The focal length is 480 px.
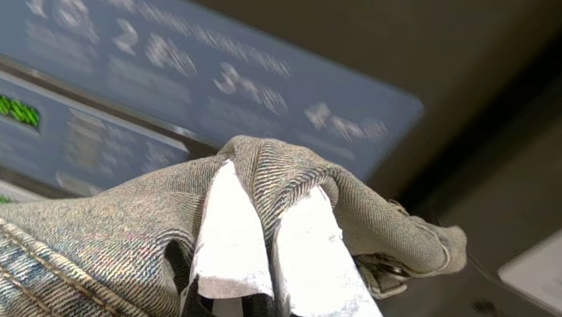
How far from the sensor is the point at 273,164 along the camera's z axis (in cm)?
11.0

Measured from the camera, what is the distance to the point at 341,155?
35.8 centimetres

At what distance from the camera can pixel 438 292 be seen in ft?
1.405

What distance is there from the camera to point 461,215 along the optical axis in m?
0.391
